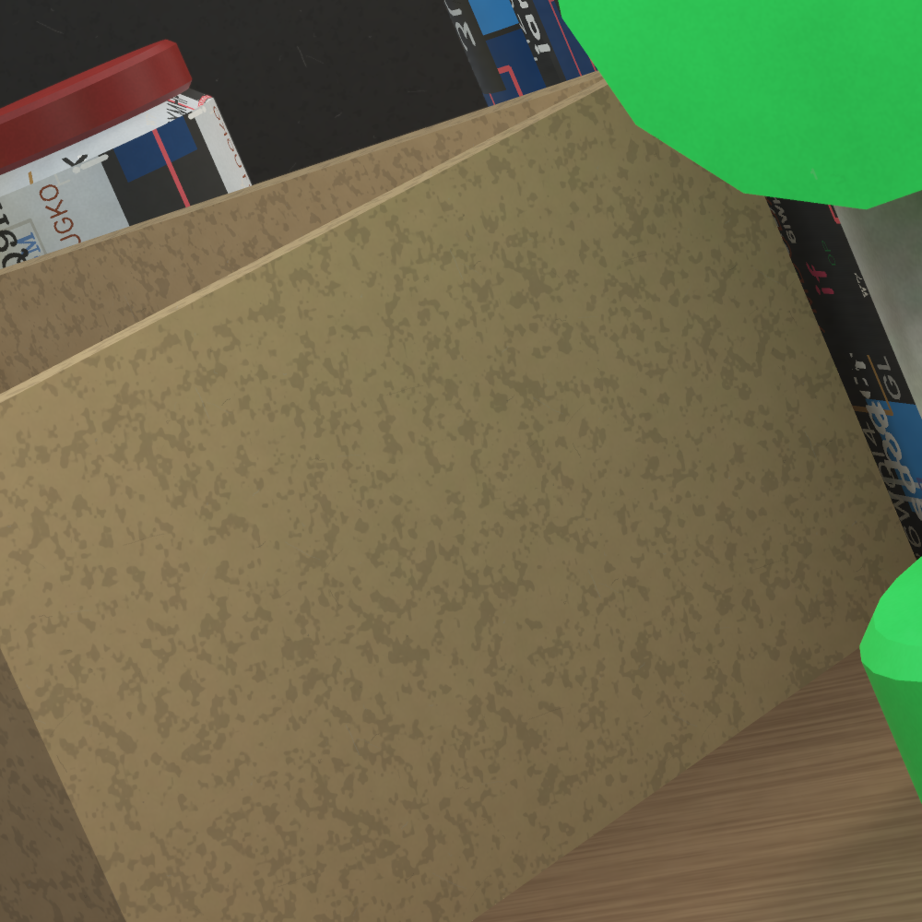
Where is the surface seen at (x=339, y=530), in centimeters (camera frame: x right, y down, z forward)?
(-2.1, 1.2, 67.9)

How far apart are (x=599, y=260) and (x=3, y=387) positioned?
0.844ft

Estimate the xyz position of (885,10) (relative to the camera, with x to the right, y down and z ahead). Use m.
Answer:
(0.061, -0.065, 0.557)

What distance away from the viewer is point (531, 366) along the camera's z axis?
71.3 centimetres

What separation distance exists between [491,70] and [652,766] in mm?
274

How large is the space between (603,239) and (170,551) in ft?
0.39

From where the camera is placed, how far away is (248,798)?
65.9 centimetres

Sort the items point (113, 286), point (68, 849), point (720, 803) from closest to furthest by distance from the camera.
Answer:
1. point (68, 849)
2. point (720, 803)
3. point (113, 286)

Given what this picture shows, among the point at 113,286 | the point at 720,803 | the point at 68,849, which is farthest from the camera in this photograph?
the point at 113,286

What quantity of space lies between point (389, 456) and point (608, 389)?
0.180 ft

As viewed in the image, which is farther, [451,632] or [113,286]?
[113,286]

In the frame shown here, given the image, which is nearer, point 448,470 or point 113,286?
point 448,470

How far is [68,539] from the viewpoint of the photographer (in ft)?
2.11

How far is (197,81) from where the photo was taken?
3.64 m

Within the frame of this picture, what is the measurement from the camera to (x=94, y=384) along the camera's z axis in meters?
0.65

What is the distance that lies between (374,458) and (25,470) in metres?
0.07

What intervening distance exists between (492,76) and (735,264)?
209mm

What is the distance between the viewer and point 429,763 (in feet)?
2.25

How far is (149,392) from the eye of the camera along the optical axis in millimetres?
658

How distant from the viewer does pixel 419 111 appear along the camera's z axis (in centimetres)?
366.1

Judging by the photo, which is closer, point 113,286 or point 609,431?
point 609,431

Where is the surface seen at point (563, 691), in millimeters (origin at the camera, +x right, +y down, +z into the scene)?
(19, 42, 706)

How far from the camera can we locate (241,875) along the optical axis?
0.66m
